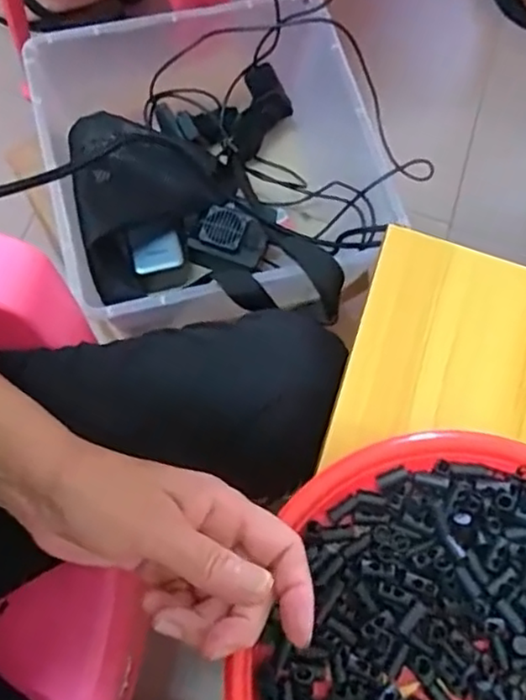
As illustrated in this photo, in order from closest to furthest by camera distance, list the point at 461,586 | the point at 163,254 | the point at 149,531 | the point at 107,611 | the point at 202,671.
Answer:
the point at 149,531, the point at 461,586, the point at 107,611, the point at 163,254, the point at 202,671

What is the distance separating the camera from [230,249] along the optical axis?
0.668 meters

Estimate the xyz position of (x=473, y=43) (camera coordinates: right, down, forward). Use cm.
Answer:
(37.9, -55.9, 120.4)

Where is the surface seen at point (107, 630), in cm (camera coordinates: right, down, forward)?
(-12.9, 23.0, 54.6)

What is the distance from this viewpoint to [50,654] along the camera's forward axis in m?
0.532

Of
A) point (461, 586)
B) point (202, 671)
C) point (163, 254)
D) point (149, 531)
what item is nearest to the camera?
point (149, 531)

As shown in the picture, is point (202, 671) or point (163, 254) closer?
point (163, 254)

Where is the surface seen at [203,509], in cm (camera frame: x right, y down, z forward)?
(-2.8, 7.2, 30.2)

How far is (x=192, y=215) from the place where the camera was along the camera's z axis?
670mm

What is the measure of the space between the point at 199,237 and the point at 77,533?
42.5 cm

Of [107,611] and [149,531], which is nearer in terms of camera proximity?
[149,531]

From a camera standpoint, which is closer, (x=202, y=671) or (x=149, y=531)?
(x=149, y=531)

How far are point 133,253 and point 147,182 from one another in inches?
2.95

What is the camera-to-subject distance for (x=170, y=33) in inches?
26.97

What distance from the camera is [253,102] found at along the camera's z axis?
0.733m

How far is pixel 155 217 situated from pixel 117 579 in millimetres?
349

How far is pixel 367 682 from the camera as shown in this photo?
0.344m

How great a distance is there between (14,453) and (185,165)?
0.425 metres

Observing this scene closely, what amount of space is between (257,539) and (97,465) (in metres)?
0.082

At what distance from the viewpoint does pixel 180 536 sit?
0.284 meters

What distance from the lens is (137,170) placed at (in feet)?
2.180

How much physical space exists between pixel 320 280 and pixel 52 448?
1.082 feet

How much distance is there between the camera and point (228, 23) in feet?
2.197
